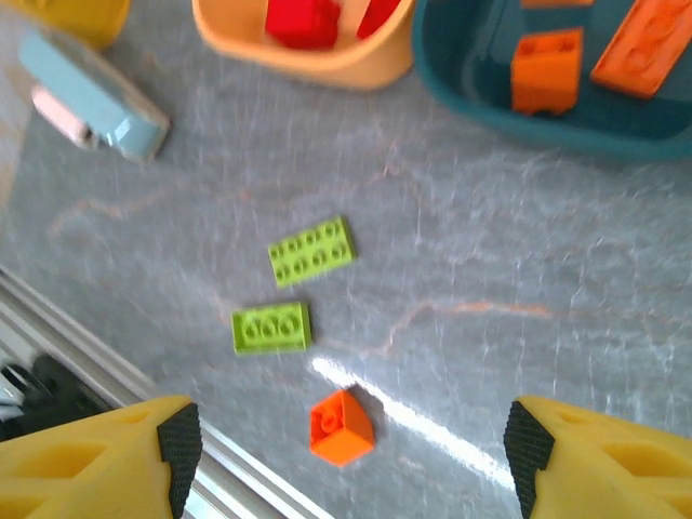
Reading the picture like a line of English text, which of the orange brick at x=546, y=62 or the orange lego at x=342, y=437 would you reach last?
=> the orange brick
Does the left side of the frame lie nearer to the orange brick at x=546, y=62 than the right side does?
=> no
Cutting away the image from the top down, is the green lego at x=320, y=249 gone before the orange lego at x=342, y=437?
=> yes
